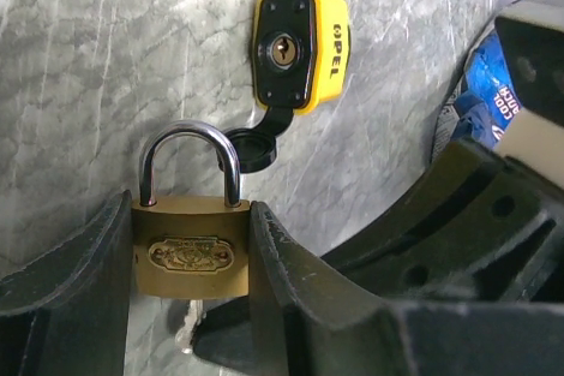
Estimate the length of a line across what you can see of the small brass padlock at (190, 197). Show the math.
Physical span: about 5.5 cm
Edge pixels: (190, 120), (190, 298)
Span in pixels = 298 - 120 = 178 px
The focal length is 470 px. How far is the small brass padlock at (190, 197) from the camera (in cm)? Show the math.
Distance from the camera = focal length * physical span / span in pixels = 470 * 5.5 / 178 = 14.5 cm
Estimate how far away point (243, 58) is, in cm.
19.2
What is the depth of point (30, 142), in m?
0.129
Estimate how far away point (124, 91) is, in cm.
15.1
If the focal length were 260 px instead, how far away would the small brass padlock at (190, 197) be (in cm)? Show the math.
Distance from the camera = focal length * physical span / span in pixels = 260 * 5.5 / 178 = 8.0 cm
